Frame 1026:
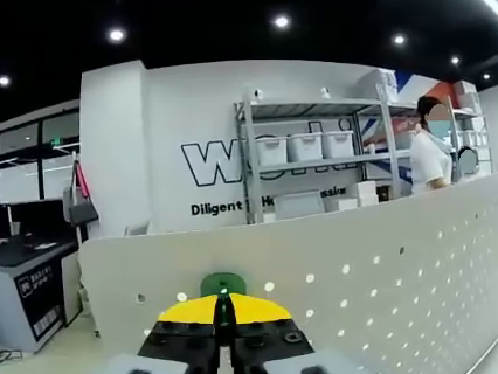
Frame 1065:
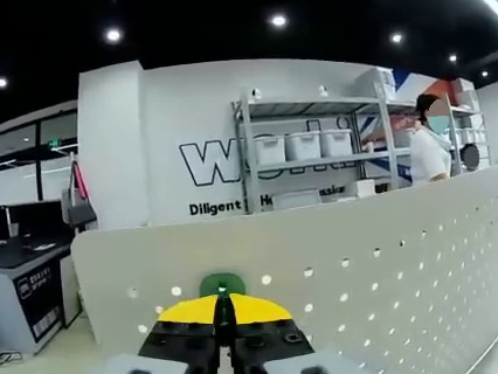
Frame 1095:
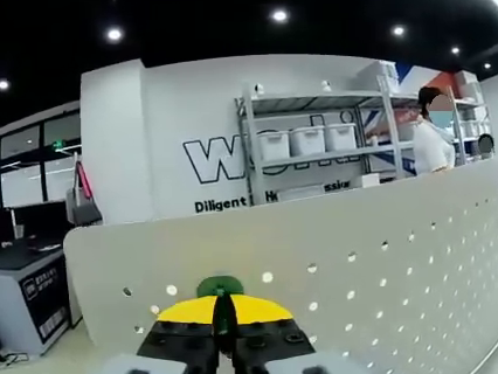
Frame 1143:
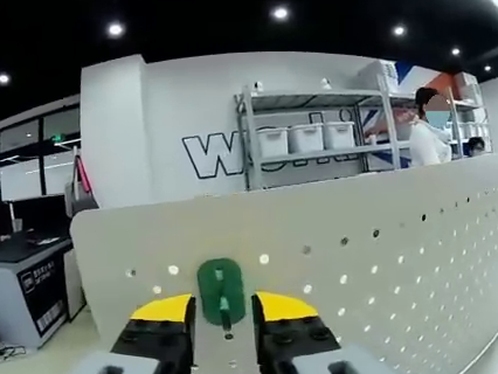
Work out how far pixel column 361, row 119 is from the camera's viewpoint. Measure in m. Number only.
2.78
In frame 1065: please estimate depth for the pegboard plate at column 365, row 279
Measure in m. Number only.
0.15
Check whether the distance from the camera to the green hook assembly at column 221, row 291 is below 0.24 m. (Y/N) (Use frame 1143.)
Y
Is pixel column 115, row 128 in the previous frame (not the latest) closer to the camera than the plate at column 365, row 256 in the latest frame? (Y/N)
N
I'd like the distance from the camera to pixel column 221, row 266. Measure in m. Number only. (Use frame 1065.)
0.13
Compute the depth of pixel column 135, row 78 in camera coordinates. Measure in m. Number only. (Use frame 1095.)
2.16
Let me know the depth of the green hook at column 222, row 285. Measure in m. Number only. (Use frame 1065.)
0.13
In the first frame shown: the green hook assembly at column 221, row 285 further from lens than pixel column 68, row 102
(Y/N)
N
